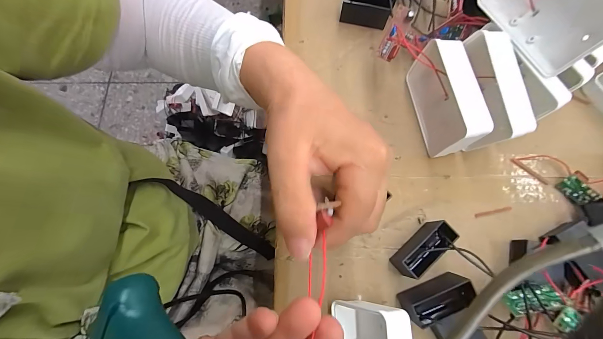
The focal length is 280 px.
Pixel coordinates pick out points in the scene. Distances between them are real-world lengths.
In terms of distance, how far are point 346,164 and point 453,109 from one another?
169 mm

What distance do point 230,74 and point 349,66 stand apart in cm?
14.2

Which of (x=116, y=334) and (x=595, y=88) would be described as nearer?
(x=116, y=334)

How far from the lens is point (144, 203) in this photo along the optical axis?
1.023 ft

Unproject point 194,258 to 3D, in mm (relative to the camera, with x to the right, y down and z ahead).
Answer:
(-145, 122, 378)

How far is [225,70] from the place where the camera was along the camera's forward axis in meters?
0.197

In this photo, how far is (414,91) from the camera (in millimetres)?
274

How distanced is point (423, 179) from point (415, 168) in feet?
0.038

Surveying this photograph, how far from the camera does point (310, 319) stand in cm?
12.8

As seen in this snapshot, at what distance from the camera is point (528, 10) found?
224 mm

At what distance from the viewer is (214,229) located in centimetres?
39.5

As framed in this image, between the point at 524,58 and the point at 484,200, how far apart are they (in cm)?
12.0

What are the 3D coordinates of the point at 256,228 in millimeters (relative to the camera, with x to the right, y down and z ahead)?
(-68, 89, 418)

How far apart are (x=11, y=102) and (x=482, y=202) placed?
360 millimetres

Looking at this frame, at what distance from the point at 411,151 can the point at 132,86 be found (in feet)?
4.153

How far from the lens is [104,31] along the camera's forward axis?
21.1cm

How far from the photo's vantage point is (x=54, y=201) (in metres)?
0.191

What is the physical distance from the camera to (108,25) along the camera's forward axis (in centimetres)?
21.2

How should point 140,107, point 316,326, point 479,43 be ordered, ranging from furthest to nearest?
point 140,107, point 479,43, point 316,326

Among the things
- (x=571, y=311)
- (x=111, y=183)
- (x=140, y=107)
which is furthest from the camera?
(x=140, y=107)

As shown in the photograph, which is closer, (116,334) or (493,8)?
(116,334)

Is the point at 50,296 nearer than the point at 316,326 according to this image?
No

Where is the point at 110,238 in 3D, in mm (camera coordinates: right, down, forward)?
(-170, 61, 247)
